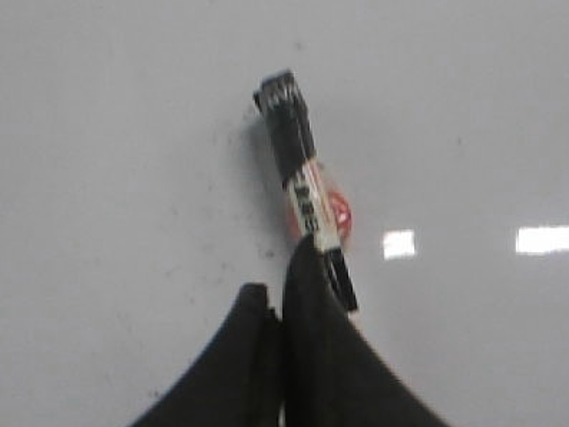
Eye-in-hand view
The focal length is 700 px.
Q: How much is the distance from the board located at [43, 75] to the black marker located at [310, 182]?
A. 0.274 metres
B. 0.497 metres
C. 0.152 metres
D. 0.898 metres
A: C
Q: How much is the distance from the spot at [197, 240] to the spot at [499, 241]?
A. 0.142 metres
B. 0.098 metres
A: A
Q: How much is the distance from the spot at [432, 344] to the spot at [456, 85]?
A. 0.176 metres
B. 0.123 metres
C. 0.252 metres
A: B
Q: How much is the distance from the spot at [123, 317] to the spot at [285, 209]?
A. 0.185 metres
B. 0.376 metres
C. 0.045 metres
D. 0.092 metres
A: D
